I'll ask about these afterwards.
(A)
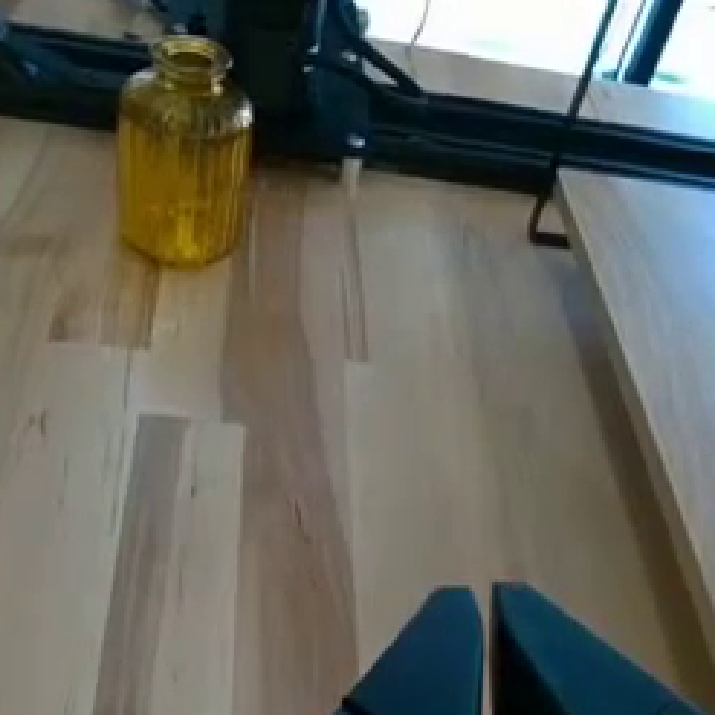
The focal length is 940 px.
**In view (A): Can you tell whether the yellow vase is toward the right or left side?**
left

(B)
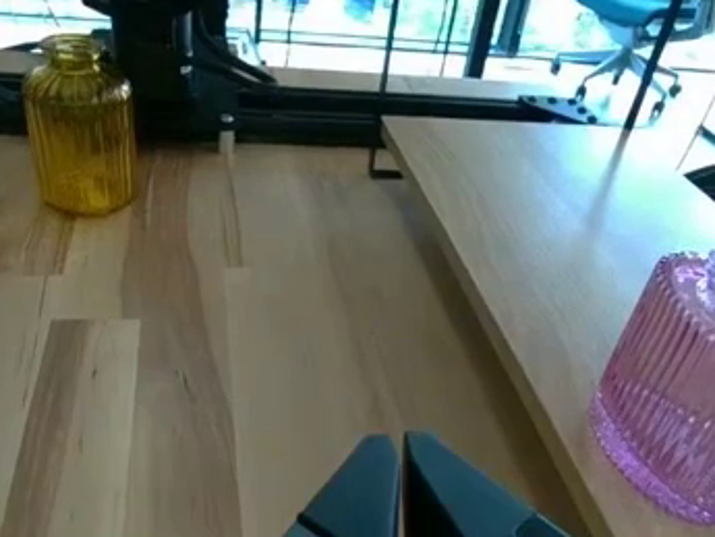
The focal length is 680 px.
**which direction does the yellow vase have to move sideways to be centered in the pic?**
right

